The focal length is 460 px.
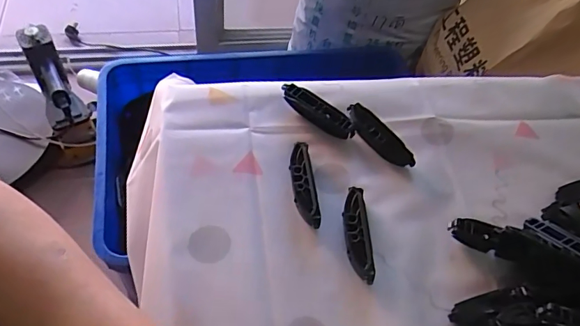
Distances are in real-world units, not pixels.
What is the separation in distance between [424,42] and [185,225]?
74.1cm

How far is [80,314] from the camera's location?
10.02 inches

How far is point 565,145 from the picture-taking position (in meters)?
0.448

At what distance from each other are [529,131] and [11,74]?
1.174m

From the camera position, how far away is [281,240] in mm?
367

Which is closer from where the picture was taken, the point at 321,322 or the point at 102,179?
the point at 321,322

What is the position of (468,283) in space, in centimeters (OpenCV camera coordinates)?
(14.1, 9.5, 36.2)

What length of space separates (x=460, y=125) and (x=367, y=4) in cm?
49.8

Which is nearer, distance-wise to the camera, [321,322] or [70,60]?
[321,322]

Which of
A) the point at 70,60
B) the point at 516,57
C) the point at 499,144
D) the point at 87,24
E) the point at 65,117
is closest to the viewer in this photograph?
the point at 499,144

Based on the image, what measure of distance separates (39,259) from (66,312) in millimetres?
38

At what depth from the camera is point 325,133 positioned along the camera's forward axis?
0.429 meters

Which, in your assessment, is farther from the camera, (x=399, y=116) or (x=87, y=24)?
(x=87, y=24)

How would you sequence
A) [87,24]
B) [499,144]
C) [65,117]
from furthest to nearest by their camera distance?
[87,24] → [65,117] → [499,144]

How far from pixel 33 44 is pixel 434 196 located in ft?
2.936

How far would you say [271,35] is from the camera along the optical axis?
1.223 meters

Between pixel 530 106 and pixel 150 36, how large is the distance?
43.56 inches

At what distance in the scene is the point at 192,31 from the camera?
1336 mm

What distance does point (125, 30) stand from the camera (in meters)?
1.314

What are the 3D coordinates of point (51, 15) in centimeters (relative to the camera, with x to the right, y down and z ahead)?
(-73.7, -45.6, 141.3)

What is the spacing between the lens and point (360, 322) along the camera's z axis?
338mm

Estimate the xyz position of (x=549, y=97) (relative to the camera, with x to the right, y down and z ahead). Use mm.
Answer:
(277, -70, 486)

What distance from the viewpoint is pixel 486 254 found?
1.245 feet
